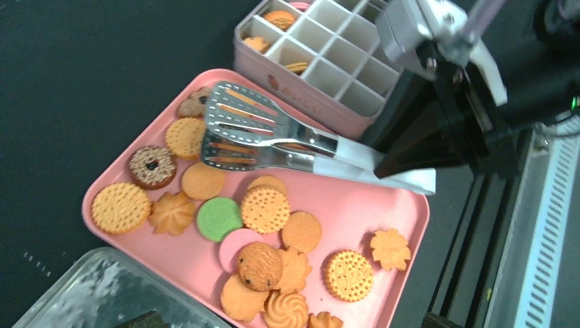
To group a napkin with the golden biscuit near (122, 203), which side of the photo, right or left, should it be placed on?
Left
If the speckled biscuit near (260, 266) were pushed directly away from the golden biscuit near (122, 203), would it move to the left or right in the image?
Right
